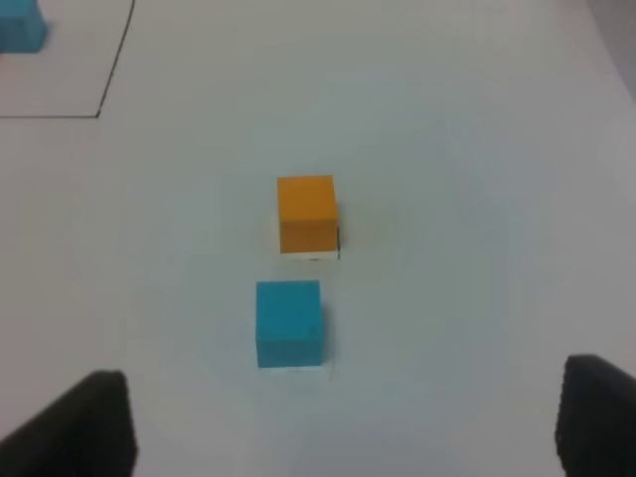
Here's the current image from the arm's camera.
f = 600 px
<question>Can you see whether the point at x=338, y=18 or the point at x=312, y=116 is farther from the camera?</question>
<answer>the point at x=338, y=18</answer>
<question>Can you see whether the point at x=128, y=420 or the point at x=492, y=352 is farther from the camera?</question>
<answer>the point at x=492, y=352</answer>
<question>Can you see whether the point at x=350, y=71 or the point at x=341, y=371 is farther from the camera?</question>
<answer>the point at x=350, y=71</answer>
